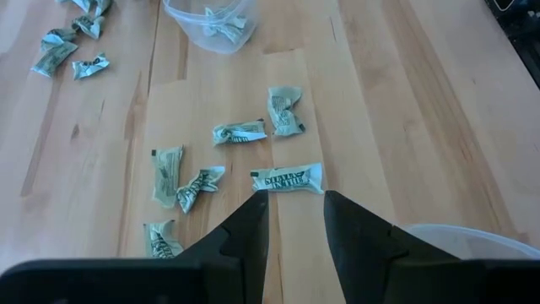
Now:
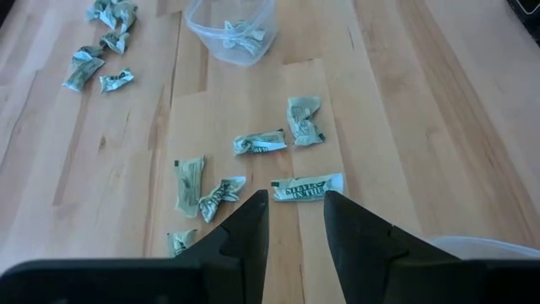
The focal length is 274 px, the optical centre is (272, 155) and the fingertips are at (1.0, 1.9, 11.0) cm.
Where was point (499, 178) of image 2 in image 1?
[472, 170]
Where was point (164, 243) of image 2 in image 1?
[140, 234]
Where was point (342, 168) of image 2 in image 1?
[322, 158]
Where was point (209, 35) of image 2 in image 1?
[189, 20]
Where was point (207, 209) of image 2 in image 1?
[185, 199]
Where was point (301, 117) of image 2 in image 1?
[282, 107]
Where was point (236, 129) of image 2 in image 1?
[216, 118]
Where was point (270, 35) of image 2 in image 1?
[251, 24]
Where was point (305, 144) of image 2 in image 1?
[286, 134]
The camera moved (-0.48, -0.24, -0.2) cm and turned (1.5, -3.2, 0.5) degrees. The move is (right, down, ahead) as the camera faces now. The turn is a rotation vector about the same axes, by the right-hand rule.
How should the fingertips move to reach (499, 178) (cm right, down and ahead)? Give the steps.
In image 1: (472, 170)
Lens distortion: small
Without the rotation = (472, 170) rotated by (-1.5, 3.2, -0.5) degrees = (497, 176)
Parallax in x = 497 − 499 = -2 px, too small to triangulate
Estimated depth ≈ 22.5 cm
Right of the camera ≈ 18.9 cm
Down from the camera ≈ 2.0 cm
Offset = (right, down, depth) − fingertips = (18.9, 2.0, 22.5) − (1.0, 1.9, 11.0) = (17.9, 0.1, 11.5) cm
Is that point where the fingertips would close? no
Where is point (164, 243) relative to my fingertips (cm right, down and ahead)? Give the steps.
In image 1: (140, 234)
Lens distortion: small
Without the rotation = (140, 234) rotated by (-1.5, 3.2, -0.5) degrees = (158, 241)
Parallax in x = 158 − 164 = -6 px, too small to triangulate
Estimated depth ≈ 25.1 cm
Right of the camera ≈ -10.0 cm
Down from the camera ≈ 8.2 cm
Offset = (right, down, depth) − fingertips = (-10.0, 8.2, 25.1) − (1.0, 1.9, 11.0) = (-11.0, 6.3, 14.1) cm
Is that point where the fingertips would close? no
